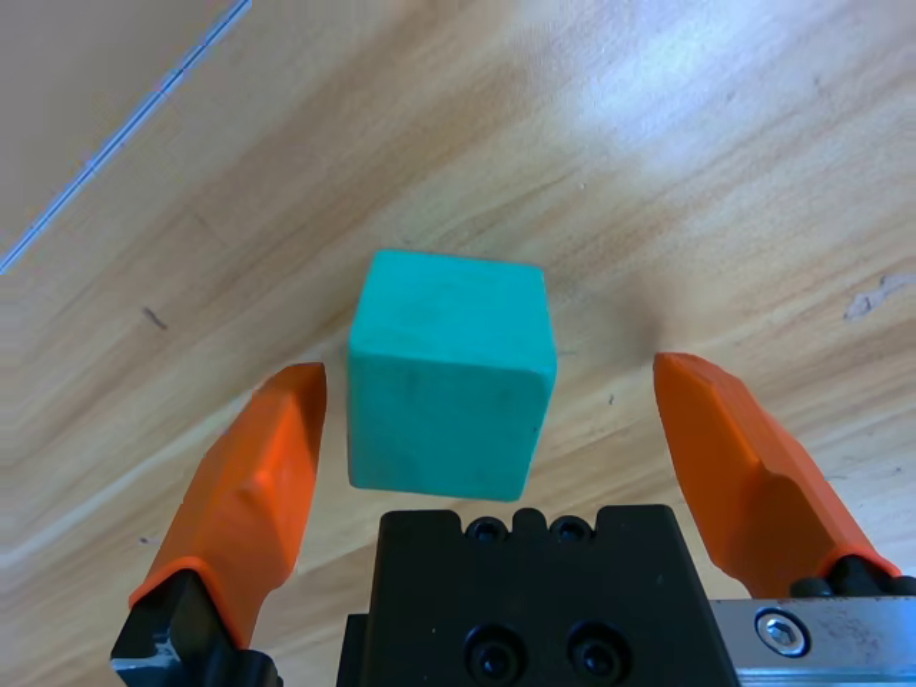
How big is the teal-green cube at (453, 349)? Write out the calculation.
True span ≈ 5.5 cm
Edge pixels: (439, 493), (462, 258)
Span in pixels = sqrt((462 - 439)^2 + (493 - 258)^2) = 236 px
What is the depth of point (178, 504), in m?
0.201
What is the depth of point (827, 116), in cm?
11.5
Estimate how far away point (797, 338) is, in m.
0.150
